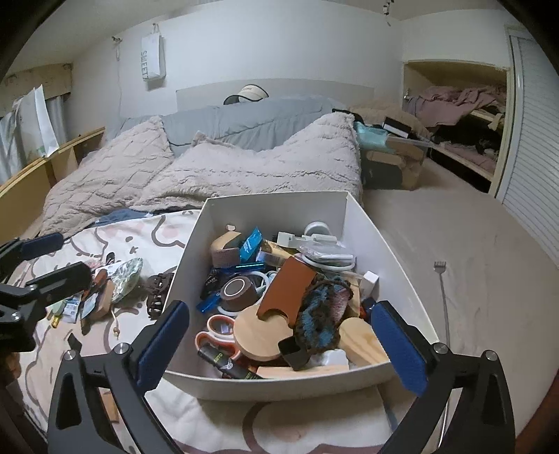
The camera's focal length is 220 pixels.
pixel <181, 96> distance to camera (cm)	92.3
nearer the camera, pixel <169, 132> or pixel <283, 202>	pixel <283, 202>
distance camera to pixel <293, 297> (cm)	25.5
extra depth of pixel <378, 122> over pixel <242, 174> (cm)	30.6
pixel <416, 189> depth estimate (cm)	67.1
pixel <169, 132> / pixel <242, 174> distance (cm)	53.7
